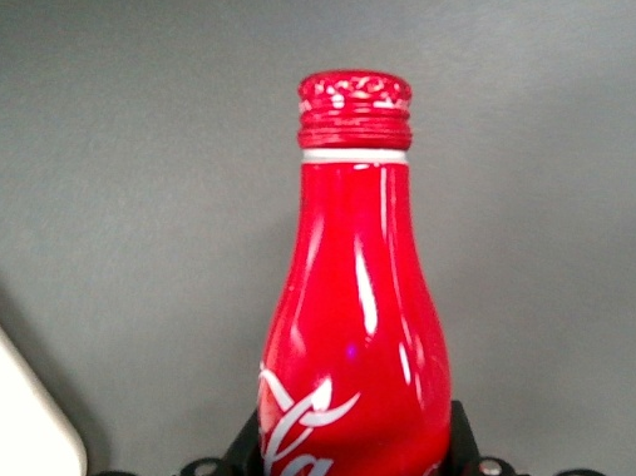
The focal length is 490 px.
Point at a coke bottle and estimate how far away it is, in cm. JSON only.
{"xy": [355, 380], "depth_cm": 10.2}
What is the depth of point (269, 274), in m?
0.258
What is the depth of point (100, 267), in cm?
25.2
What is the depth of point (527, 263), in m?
0.264
